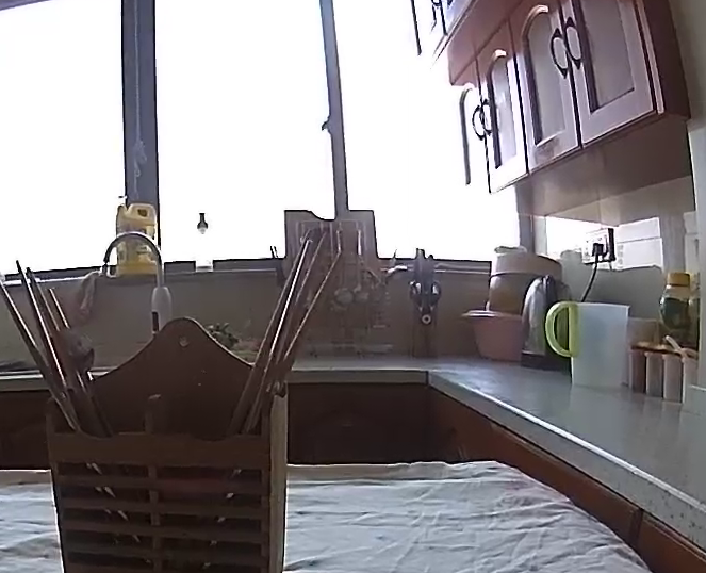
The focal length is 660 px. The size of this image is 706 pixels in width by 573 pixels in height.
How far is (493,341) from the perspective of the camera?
1.813 metres

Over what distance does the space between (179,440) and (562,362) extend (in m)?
1.346

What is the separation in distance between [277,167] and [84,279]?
2.466ft

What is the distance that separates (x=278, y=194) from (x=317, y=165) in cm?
17.1

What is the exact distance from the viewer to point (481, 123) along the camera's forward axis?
6.117 feet

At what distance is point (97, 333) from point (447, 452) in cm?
118.4

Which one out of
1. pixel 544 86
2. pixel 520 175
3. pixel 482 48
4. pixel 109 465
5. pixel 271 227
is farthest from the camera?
pixel 271 227

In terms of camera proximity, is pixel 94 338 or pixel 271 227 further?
pixel 271 227

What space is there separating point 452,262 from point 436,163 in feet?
1.168

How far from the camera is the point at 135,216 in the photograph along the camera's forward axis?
1.995 meters

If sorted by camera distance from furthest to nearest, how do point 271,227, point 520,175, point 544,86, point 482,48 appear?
point 271,227 → point 482,48 → point 520,175 → point 544,86

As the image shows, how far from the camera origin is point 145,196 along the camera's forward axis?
2.156 meters

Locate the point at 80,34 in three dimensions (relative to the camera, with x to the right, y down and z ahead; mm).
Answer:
(-935, -999, 2198)

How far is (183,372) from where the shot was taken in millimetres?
438

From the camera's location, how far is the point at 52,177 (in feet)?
7.085

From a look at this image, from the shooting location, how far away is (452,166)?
7.249 ft

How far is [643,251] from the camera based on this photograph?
5.055 feet

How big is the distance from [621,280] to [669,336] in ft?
1.343

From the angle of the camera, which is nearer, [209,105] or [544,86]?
[544,86]

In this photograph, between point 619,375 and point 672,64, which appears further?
point 619,375

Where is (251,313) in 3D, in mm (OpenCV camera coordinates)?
(-303, 82, 1964)

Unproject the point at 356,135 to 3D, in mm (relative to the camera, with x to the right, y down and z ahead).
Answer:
(28, -528, 2268)

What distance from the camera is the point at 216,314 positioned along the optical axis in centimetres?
195.2
